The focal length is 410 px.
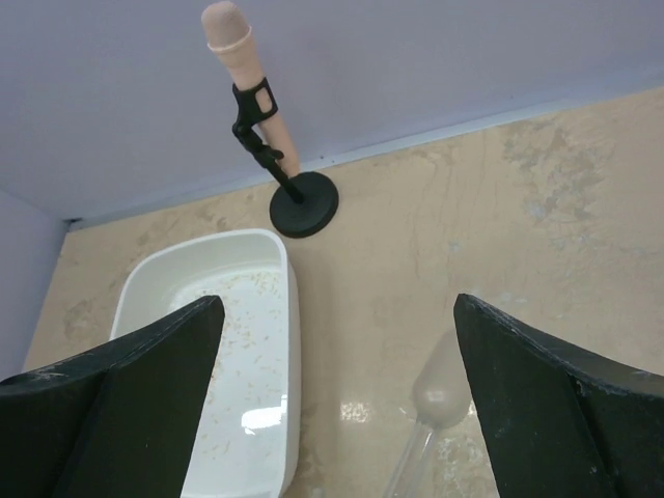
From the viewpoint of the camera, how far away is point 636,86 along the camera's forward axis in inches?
21.49

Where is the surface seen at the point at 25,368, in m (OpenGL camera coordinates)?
(-0.560, -0.202, -0.718)

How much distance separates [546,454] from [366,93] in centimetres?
56.5

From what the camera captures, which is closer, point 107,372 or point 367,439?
point 107,372

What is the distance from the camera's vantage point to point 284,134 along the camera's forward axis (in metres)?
0.525

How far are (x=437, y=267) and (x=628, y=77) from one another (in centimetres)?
37.3

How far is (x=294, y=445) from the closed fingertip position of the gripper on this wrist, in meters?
0.364

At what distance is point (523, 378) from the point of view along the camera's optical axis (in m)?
0.094

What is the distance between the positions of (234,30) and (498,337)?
1.386 feet

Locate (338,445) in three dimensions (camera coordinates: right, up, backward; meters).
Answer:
(-0.002, -0.225, -0.480)

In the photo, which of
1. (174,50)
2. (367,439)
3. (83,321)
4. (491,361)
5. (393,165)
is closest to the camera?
(491,361)

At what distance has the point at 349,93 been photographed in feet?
1.901

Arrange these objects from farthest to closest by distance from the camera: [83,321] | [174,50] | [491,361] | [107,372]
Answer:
1. [83,321]
2. [174,50]
3. [491,361]
4. [107,372]

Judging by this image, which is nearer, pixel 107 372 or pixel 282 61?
pixel 107 372

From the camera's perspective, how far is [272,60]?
532 millimetres

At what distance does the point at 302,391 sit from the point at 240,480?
0.425 ft

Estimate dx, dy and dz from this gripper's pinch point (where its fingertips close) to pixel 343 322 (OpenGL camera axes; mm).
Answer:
(6, -71, -394)

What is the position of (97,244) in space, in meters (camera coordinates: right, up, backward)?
(-0.477, 0.022, -0.793)

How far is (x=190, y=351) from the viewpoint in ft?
0.393

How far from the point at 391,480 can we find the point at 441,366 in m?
0.136

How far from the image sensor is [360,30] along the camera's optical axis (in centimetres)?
49.5

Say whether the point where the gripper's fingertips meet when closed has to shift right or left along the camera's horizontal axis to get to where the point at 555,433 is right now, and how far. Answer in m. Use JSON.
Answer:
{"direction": "right", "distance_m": 0.044}

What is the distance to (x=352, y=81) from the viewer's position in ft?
1.842

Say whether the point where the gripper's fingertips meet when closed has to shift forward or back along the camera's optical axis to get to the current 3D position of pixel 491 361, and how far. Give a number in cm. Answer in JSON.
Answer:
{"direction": "back", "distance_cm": 3.5}

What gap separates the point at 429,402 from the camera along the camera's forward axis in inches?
17.47

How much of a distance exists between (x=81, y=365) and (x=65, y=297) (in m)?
0.819

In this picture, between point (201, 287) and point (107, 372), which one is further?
point (201, 287)
